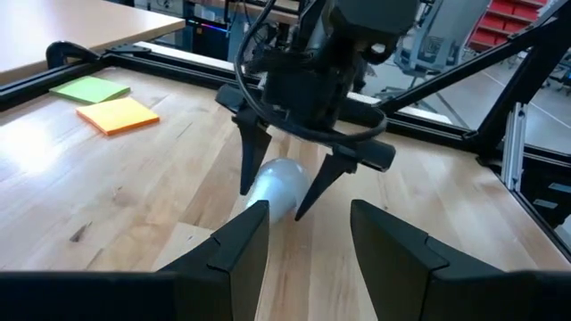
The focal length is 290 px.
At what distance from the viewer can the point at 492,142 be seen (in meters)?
0.518

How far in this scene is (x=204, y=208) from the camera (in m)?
0.294

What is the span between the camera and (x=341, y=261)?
0.903 feet

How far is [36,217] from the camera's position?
9.68 inches

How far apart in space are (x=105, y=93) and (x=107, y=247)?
29.3 cm

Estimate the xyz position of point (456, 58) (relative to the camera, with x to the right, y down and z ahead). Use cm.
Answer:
(154.9, -95.5, 262.0)

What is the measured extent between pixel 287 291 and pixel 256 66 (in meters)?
0.183

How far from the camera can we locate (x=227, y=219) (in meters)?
0.288

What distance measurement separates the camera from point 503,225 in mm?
377

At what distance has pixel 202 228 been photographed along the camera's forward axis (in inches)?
10.76

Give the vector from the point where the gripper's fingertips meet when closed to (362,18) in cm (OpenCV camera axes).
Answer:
(3.9, -11.4, 7.9)

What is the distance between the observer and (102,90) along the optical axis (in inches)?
17.31

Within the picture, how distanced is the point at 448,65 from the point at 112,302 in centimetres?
312.7

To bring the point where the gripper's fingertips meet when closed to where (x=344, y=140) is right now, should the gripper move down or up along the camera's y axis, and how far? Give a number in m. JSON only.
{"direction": "up", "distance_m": 0.037}

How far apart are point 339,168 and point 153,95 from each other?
1.179 ft

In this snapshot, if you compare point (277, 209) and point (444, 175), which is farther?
point (444, 175)

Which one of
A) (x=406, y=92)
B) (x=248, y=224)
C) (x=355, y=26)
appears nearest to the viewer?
(x=248, y=224)

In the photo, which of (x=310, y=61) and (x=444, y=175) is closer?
(x=310, y=61)

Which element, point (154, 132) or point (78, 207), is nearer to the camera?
point (78, 207)

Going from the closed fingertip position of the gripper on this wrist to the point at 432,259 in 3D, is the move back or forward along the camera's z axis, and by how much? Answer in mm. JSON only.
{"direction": "back", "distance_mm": 47}

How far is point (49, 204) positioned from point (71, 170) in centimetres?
5.1

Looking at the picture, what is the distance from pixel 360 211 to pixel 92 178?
303mm

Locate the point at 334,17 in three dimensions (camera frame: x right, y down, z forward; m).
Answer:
(0.032, -0.099, 0.196)

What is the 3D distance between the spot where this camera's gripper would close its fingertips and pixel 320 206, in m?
0.228

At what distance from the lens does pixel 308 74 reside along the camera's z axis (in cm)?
21.7

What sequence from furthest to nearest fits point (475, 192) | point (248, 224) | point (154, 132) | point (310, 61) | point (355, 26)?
point (475, 192), point (154, 132), point (310, 61), point (355, 26), point (248, 224)

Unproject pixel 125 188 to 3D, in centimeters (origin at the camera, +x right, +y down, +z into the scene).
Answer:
(-16.6, 2.7, 29.4)
